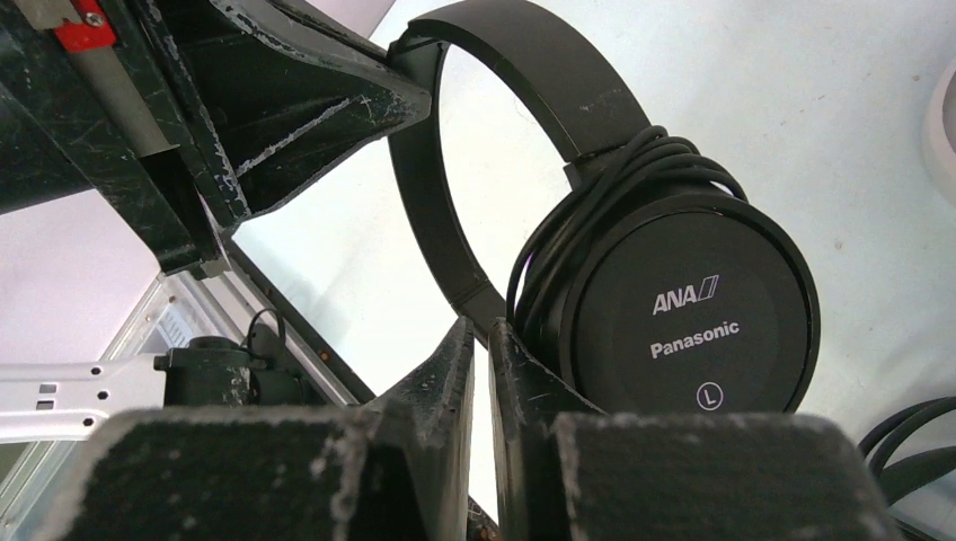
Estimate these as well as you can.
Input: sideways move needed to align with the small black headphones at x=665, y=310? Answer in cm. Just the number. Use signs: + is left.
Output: -4.9
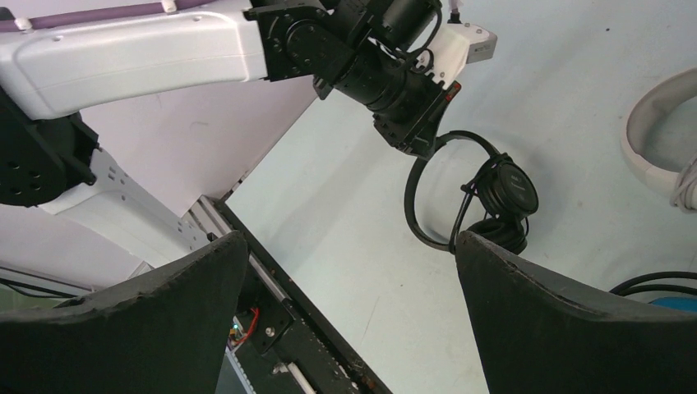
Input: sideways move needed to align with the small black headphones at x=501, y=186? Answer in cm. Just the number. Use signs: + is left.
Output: -16.0
